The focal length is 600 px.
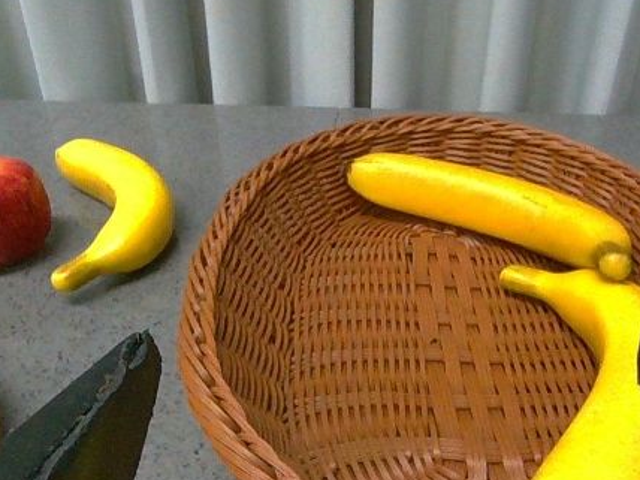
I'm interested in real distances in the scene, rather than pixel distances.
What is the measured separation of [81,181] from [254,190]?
0.19 m

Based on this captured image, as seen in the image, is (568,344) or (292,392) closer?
(292,392)

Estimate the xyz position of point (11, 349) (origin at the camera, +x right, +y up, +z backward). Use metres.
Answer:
(-0.169, -0.059, -0.330)

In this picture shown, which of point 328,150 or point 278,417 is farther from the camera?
point 328,150

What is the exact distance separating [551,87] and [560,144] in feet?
0.92

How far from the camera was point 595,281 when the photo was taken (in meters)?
0.31

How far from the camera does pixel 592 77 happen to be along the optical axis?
60.8cm

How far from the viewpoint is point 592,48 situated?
596mm

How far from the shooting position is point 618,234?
31.2cm

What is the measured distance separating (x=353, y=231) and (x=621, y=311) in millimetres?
177

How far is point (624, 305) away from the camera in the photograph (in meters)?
0.28

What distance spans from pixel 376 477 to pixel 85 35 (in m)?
0.57

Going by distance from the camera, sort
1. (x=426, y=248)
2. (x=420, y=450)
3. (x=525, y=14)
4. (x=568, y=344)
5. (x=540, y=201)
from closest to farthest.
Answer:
1. (x=420, y=450)
2. (x=568, y=344)
3. (x=540, y=201)
4. (x=426, y=248)
5. (x=525, y=14)

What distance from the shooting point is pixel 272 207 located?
36.1cm

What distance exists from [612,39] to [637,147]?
0.386ft

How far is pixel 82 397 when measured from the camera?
86mm

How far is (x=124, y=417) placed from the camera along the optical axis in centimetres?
9.2

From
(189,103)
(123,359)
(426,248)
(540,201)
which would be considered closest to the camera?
(123,359)

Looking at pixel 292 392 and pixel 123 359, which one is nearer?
pixel 123 359

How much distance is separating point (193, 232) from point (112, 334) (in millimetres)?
107

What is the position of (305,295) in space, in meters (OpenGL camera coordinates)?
(-0.008, -0.032, -0.348)

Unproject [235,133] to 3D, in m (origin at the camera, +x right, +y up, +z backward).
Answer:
(-0.082, 0.103, -0.574)

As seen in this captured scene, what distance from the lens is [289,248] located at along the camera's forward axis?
36.5cm
